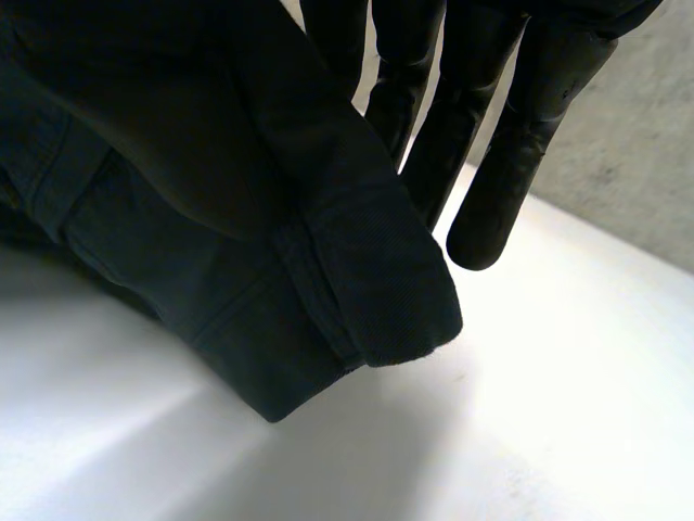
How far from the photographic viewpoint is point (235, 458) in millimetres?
233

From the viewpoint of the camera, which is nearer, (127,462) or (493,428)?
(127,462)

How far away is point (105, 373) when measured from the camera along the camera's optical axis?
0.25 m

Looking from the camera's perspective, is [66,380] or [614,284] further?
[614,284]

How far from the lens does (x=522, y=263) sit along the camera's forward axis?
0.47m

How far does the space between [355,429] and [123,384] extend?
14.0 cm

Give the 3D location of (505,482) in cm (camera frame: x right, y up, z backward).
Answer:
(10.1, -14.0, -26.3)

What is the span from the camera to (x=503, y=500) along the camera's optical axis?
0.832 ft

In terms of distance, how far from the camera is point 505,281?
1.401 feet

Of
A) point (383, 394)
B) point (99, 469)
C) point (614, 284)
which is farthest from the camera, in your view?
point (614, 284)

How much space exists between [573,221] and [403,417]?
0.46m

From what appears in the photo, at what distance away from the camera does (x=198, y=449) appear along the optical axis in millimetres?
231

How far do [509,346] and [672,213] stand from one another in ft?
1.32

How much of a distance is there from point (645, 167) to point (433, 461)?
0.54 meters

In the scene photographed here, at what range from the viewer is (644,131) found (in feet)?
1.87

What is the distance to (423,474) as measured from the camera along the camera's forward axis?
9.96 inches

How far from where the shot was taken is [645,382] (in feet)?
1.19

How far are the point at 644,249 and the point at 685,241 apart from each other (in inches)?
1.84

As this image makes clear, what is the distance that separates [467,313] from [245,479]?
0.23 m

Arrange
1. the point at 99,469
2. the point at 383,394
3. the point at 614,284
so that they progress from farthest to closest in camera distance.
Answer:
the point at 614,284, the point at 383,394, the point at 99,469

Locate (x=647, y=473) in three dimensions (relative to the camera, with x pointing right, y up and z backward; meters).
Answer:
(0.211, -0.150, -0.293)

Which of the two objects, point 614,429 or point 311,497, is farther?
point 614,429

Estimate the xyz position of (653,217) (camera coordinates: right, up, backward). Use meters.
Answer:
(0.430, 0.054, -0.587)
